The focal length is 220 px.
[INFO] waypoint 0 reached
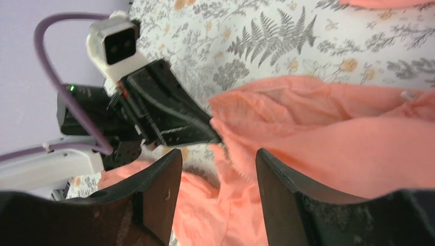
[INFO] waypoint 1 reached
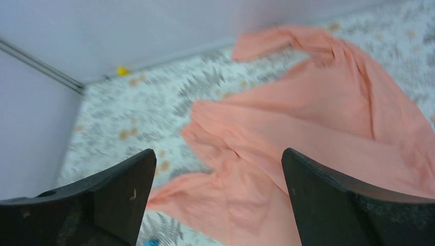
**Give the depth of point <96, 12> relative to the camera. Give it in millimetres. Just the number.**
606

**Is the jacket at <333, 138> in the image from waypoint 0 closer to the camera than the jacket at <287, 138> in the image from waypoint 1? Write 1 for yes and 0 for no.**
1

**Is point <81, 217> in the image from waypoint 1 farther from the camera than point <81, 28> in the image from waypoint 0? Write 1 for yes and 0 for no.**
0

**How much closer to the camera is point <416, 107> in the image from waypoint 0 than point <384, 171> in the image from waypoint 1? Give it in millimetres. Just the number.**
143

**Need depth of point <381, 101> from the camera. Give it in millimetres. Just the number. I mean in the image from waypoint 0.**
250

